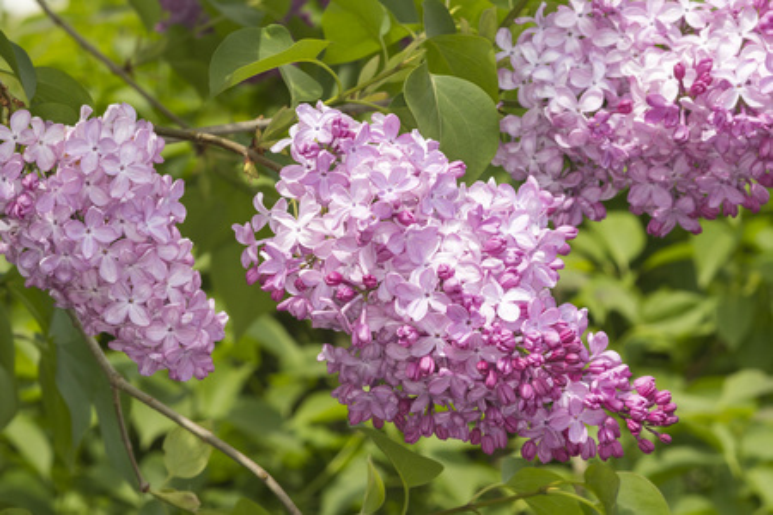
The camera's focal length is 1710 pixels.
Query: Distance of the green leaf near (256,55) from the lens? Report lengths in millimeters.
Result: About 623 mm
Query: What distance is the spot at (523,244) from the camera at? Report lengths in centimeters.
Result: About 54.1 cm
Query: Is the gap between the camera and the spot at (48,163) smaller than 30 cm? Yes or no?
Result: No
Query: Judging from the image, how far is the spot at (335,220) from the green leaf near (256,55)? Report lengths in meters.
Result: About 0.111 m
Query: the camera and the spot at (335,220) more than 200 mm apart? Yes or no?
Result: Yes
